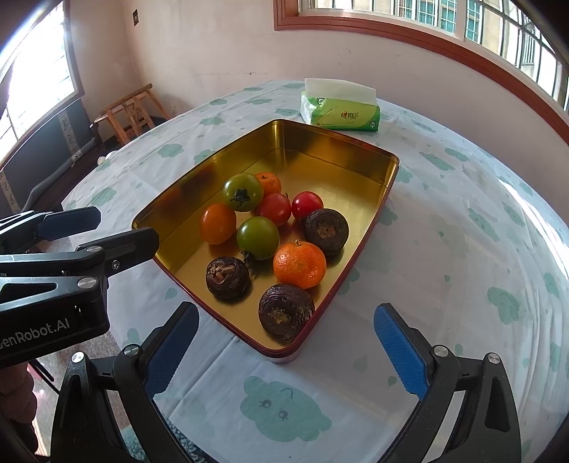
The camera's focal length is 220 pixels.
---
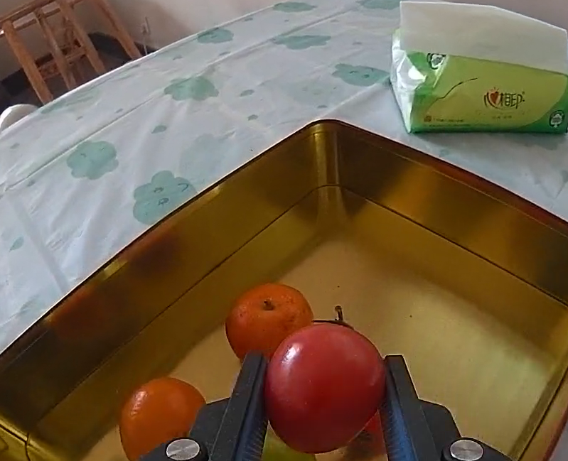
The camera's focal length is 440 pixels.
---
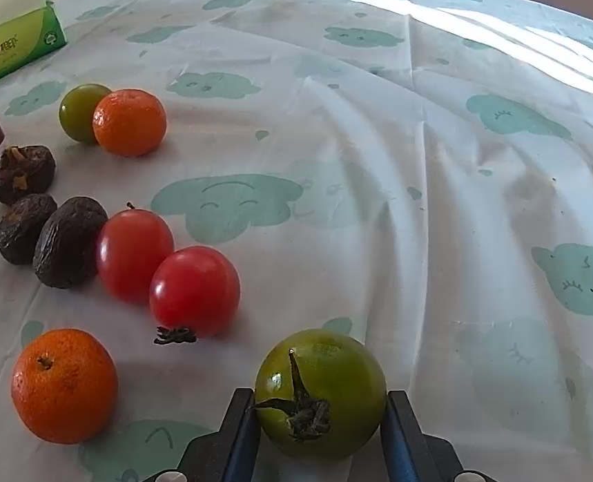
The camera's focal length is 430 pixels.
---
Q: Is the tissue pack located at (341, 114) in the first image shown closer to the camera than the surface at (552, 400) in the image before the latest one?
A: No.
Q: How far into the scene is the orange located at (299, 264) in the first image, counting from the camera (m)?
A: 0.154 m.
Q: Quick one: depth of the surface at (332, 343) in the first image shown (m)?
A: 0.149 m.
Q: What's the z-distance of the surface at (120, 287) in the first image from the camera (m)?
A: 0.177 m.
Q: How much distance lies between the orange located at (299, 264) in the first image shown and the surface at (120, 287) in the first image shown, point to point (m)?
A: 0.186 m.
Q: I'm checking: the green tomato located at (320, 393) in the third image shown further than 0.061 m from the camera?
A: Yes.
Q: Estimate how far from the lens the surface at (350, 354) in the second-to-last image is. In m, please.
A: 0.100 m.
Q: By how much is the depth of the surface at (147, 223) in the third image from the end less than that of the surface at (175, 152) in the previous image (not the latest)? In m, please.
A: 0.147 m.
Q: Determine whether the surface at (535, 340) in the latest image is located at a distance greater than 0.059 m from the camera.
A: Yes.
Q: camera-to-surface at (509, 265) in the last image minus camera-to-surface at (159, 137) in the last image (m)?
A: -0.056 m.
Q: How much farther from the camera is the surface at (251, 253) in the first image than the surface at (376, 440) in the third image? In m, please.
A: 0.058 m.
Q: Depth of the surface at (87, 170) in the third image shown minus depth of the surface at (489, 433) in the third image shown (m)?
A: 0.101 m.
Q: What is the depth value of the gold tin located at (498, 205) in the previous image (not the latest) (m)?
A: 0.187 m.
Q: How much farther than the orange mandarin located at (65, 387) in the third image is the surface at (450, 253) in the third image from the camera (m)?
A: 0.057 m.
